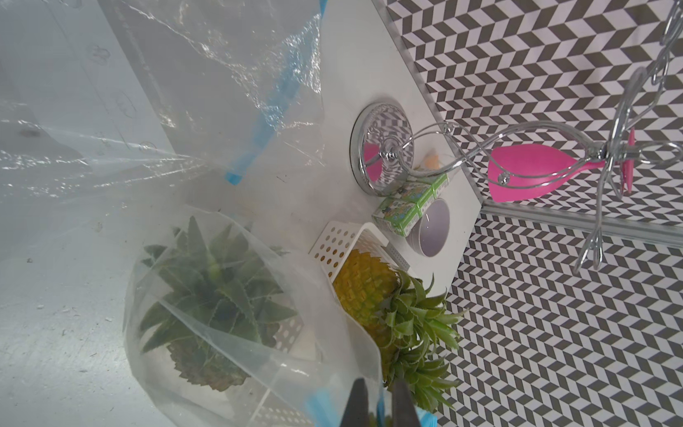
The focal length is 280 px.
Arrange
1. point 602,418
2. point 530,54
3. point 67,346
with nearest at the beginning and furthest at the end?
point 67,346 → point 530,54 → point 602,418

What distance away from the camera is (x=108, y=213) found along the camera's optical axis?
0.914 feet

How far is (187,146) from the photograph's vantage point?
0.313m

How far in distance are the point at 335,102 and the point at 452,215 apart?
47.5cm

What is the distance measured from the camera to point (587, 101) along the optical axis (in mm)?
417

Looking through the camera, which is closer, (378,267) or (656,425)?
(378,267)

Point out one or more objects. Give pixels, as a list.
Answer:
- pineapple [213, 301]

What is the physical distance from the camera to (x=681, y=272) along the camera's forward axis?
50.8 cm

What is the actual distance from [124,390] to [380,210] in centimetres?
41.1

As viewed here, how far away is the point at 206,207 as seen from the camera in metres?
0.334

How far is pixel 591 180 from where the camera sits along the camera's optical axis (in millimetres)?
547

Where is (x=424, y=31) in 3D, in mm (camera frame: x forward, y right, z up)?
(459, 139, 279)

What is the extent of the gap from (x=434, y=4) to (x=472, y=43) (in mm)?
81

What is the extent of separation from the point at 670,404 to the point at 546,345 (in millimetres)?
207

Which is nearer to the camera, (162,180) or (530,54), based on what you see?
(162,180)

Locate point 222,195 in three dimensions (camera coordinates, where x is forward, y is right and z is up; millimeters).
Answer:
(345, -143, 19)

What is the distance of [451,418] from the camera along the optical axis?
70.5cm

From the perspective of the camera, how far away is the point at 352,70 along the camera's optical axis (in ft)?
1.478
